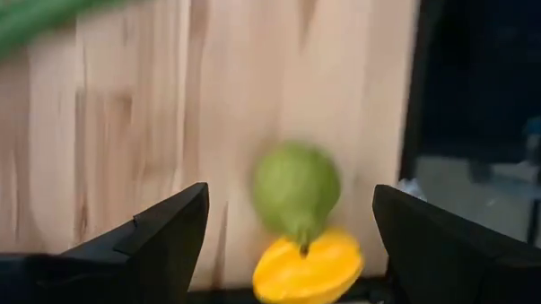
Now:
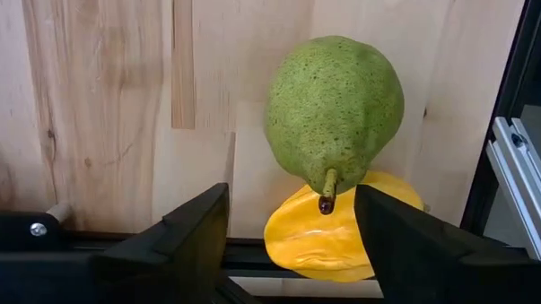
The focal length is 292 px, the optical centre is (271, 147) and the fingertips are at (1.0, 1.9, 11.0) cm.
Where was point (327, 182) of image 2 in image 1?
[303, 237]
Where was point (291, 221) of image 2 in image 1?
[275, 266]
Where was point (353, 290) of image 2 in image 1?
out of view
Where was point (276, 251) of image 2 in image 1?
[266, 291]
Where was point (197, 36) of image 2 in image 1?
[202, 136]
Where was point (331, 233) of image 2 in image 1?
[306, 273]
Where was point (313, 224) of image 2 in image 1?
[292, 267]
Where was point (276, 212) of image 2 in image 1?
[262, 261]
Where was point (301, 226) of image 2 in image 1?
[283, 269]
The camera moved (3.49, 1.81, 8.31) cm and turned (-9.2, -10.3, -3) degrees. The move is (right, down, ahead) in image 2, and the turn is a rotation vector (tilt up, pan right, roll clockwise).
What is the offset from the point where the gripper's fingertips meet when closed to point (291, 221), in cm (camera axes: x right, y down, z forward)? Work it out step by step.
In image 1: (275, 266)
Lens distortion: small
Corrected for the turn = (275, 266) rotated by (9.2, 10.3, 3) degrees = (322, 217)
Shift in x = 322 - 291 = 31 px
Pixels from centre = 322 - 271 = 51 px
Depth = (focal length · move right - pixels from centre · move ahead) / shift = (292 · 3.49 - 51 · 8.31) / 31 = (1019.08 - 423.81) / 31 = 595.27 / 31 = 19.2 cm
Right of the camera = (x - centre x) · depth / focal length = (291 - 271) · 19.2 / 292 = 1.3 cm
Down from the camera = (y - centre y) · depth / focal length = (221 - 147) · 19.2 / 292 = 4.9 cm
Offset = (right, down, depth) - fingertips = (1.3, 4.9, 19.2) - (1.0, 1.9, 11.0) = (0.3, 3.0, 8.2) cm
Between the fingers? no
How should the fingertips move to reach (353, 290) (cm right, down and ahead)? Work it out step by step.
In image 1: out of view, so can't triangulate
Depth ≈ 25.4 cm
Right of the camera ≈ 7.2 cm
Down from the camera ≈ 12.6 cm
Offset = (right, down, depth) - fingertips = (7.2, 12.6, 25.4) - (1.0, 1.9, 11.0) = (6.2, 10.7, 14.4) cm
Between the fingers? no
